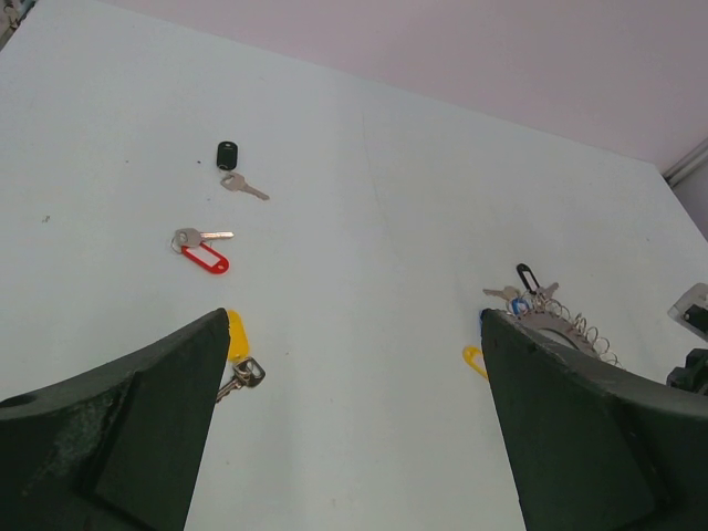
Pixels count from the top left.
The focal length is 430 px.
**From where this photo was taken, how far away is pixel (313, 61)? A rough figure will do.**
0.67 m

**Where along the depth axis is pixel (56, 175), counting from the camera? A rough figure will do.**
0.41 m

**Pixel (581, 216) and pixel (202, 117): distance? A rough figure will do.**
0.58 m

**How far apart are pixel (56, 175) and pixel (313, 61) in real space, point to point? A rough figure will do.**
0.41 m

**Please determine how far apart pixel (637, 468) and pixel (99, 249) are. A rough figure will do.**
0.42 m

